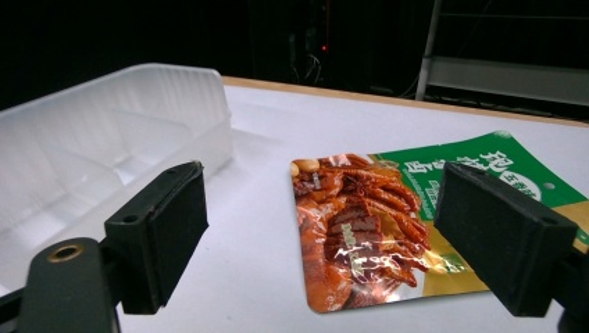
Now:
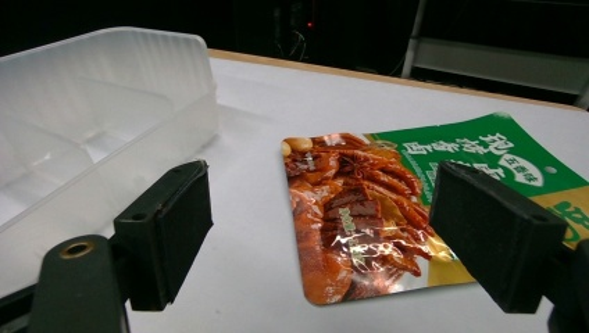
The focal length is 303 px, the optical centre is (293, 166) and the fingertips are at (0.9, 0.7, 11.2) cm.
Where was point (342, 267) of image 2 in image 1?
[343, 278]
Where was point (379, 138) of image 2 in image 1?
[383, 157]
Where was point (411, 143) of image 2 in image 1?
[413, 162]
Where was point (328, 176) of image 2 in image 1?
[332, 195]
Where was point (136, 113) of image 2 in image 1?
[160, 139]
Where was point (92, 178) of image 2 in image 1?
[121, 198]
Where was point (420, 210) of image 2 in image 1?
[418, 225]
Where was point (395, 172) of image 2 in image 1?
[395, 190]
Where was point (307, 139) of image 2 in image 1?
[314, 160]
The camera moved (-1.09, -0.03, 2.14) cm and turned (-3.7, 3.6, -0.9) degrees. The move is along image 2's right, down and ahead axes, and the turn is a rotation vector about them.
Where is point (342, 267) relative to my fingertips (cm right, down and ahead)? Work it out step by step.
In image 1: (343, 278)
Lens distortion: small
With the camera's turn undone = (343, 278) rotated by (3.7, -3.6, 0.9) degrees = (321, 256)
Parallax in x = 321 − 342 = -21 px
Pixels from centre = 321 − 293 = 28 px
Depth = (focal length × move right − pixels from centre × move ahead) ÷ parallax = (303 × (-1.09) − 28 × 2.14) ÷ (-21) = (-330.27 − 59.92) ÷ (-21) = -390.19 ÷ (-21) = 18.6 cm
Right of the camera = (x − centre x) × depth ÷ focal length = (342 − 293) × 18.6 ÷ 303 = 3.0 cm
Down from the camera = (y − centre y) × depth ÷ focal length = (267 − 166) × 18.6 ÷ 303 = 6.2 cm
Offset = (right, down, depth) − fingertips = (3.0, 6.2, 18.6) − (0.9, 0.7, 11.2) = (2.1, 5.5, 7.4) cm
If I closed now, would that point be between the fingertips? no
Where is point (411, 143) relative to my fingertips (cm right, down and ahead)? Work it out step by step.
In image 1: (413, 162)
Lens distortion: small
With the camera's turn undone = (413, 162) rotated by (3.7, -3.6, 0.9) degrees = (392, 144)
Parallax in x = 392 − 411 = -19 px
Pixels from centre = 392 − 293 = 99 px
Depth = (focal length × move right − pixels from centre × move ahead) ÷ parallax = (303 × (-1.09) − 99 × 2.14) ÷ (-19) = (-330.27 − 211.86) ÷ (-19) = -542.13 ÷ (-19) = 28.5 cm
Right of the camera = (x − centre x) × depth ÷ focal length = (411 − 293) × 28.5 ÷ 303 = 11.1 cm
Down from the camera = (y − centre y) × depth ÷ focal length = (143 − 166) × 28.5 ÷ 303 = -2.2 cm
Offset = (right, down, depth) − fingertips = (11.1, -2.2, 28.5) − (0.9, 0.7, 11.2) = (10.2, -2.9, 17.3) cm
If I closed now, would that point be between the fingertips? no
